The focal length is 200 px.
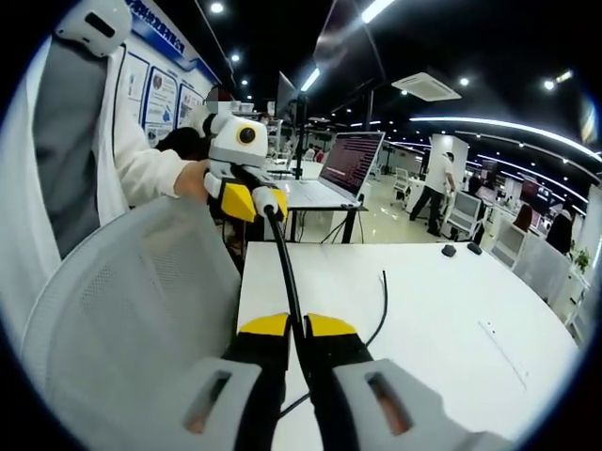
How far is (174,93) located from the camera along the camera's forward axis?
5.042 ft

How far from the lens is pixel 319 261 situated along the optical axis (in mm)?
547

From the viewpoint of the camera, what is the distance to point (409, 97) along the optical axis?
10.721ft

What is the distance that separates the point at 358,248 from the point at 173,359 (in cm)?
59.8

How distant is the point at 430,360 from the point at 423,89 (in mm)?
3715

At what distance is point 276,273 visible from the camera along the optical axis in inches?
18.64

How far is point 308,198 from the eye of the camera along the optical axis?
2.030 ft

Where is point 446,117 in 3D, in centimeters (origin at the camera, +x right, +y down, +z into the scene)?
(355.3, -269.1, 334.0)

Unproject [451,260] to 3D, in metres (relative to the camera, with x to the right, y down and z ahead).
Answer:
(0.593, 0.133, 0.617)

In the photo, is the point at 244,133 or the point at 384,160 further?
the point at 384,160

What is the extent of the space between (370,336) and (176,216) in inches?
16.01

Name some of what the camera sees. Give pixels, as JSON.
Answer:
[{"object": "cable", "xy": [286, 271]}]

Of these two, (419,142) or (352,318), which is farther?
(419,142)

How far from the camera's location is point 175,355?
0.605 ft

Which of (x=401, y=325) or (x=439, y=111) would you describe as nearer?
(x=401, y=325)

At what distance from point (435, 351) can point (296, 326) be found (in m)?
0.35

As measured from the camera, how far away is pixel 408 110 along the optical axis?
12.997 feet

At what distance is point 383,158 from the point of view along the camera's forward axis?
5.24m
